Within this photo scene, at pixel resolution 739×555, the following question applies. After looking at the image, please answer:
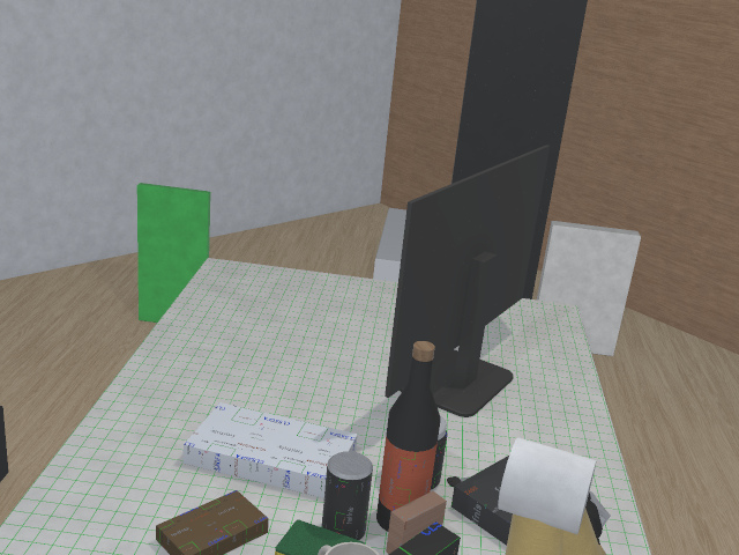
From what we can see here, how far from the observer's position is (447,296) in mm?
1533

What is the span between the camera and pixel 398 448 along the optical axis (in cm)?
121.8

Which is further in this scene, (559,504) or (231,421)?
(231,421)

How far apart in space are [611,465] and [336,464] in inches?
21.75

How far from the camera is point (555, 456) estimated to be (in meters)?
0.786

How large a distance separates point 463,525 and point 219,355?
65.1cm

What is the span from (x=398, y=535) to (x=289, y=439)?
285mm

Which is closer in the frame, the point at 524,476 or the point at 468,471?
the point at 524,476

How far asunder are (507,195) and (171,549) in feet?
2.906

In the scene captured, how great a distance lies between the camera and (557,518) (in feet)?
2.528

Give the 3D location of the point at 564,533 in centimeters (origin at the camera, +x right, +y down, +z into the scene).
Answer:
(18.5, 24.3, 80.4)

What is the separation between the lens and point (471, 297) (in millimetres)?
1601

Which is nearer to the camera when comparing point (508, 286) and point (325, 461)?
point (325, 461)

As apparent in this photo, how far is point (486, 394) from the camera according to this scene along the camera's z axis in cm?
165.8

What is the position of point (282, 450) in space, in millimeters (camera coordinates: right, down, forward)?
(-141, 280, 1379)

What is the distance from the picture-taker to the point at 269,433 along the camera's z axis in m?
1.421

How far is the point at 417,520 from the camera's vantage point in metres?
1.208
